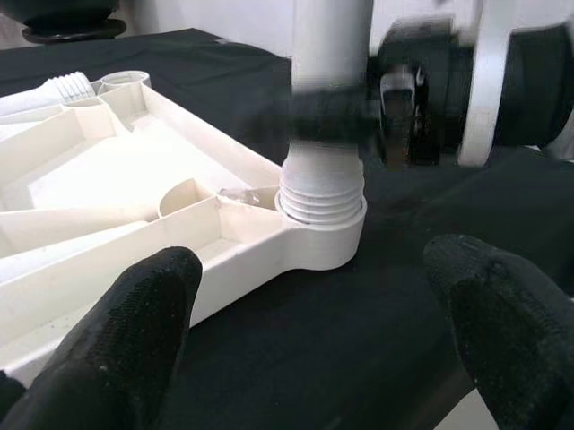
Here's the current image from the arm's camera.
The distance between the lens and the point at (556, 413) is 0.060 m.
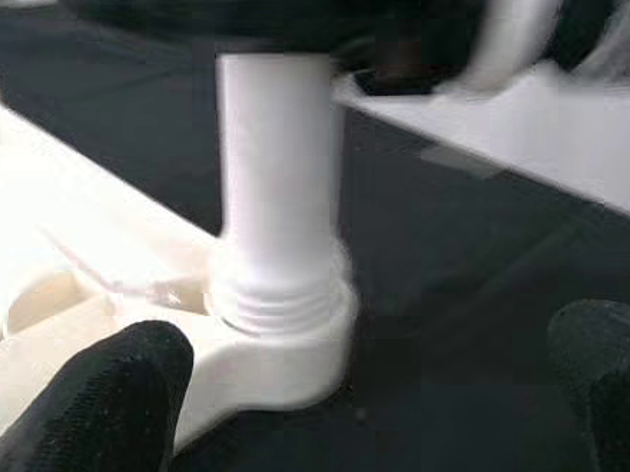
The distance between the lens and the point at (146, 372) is 0.082 m.
